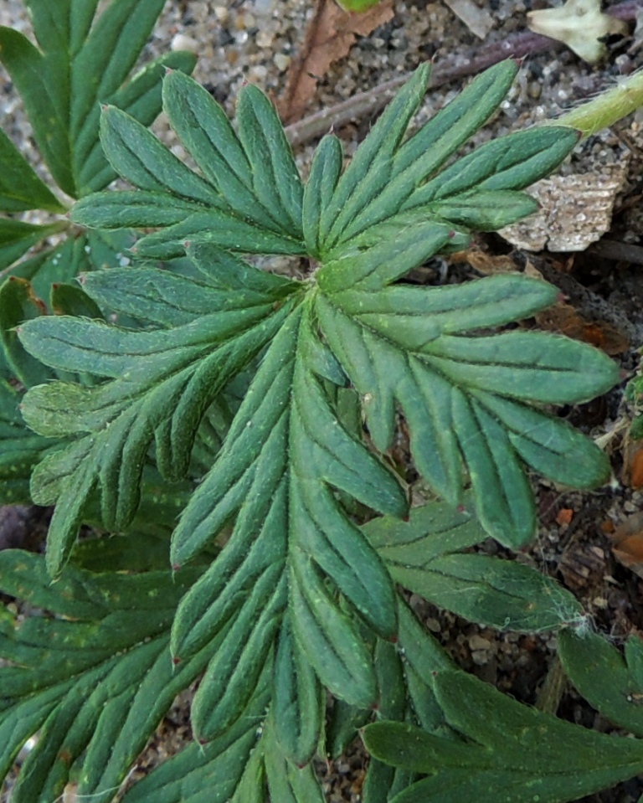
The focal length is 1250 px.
Before the grasp: does the small green leaflet at 138,384 fit within a 3 cm grip aperture? Yes or no? Yes
What is the real-world size of the green palmate leaf at 289,532 at its longest? (in cm) Roughly 2.5 cm
How wide is the green palmate leaf at 289,532 where the fingers would close on it? (in cm) Roughly 1.3 cm
I'm wondering how far the green palmate leaf at 289,532 is from the small green leaflet at 138,384. (in cm) Roughly 1.3 cm
